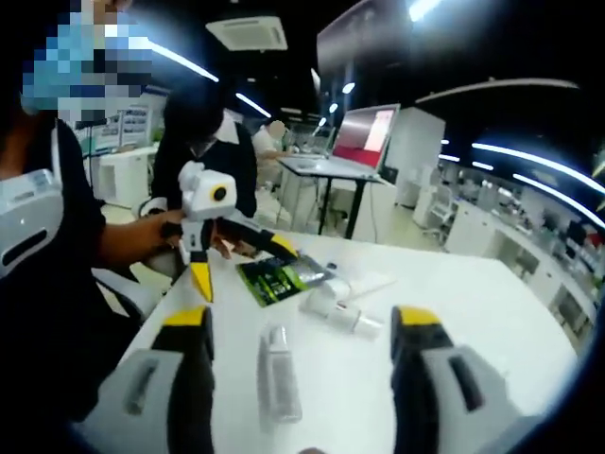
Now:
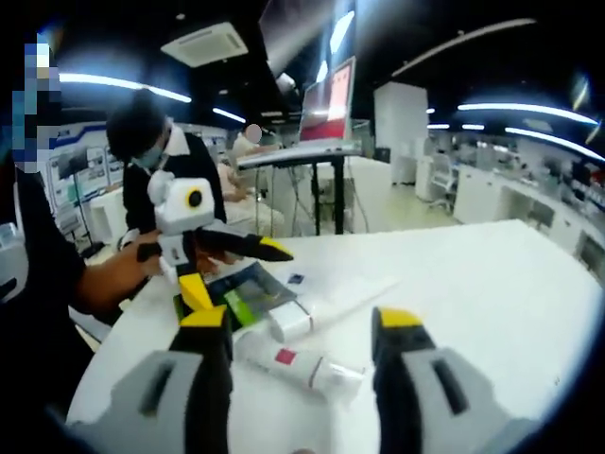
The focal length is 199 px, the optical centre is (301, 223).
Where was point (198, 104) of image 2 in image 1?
[224, 86]
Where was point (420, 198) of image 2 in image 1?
[416, 223]
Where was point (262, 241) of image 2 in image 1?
moved
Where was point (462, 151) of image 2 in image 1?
[467, 187]
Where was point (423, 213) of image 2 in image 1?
[417, 237]
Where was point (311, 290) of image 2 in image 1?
[342, 275]
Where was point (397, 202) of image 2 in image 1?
[396, 222]
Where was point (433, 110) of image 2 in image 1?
[447, 141]
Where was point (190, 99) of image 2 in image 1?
[218, 80]
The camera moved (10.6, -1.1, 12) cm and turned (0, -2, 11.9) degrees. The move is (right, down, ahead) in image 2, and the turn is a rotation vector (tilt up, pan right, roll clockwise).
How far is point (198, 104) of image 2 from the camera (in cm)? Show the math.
Match in image 1: (224, 86)
Lens distortion: too large to triangulate
Depth ≈ 424.3 cm
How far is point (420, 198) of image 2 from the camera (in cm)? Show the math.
Match in image 1: (416, 223)
Lens distortion: too large to triangulate
Depth ≈ 323.1 cm
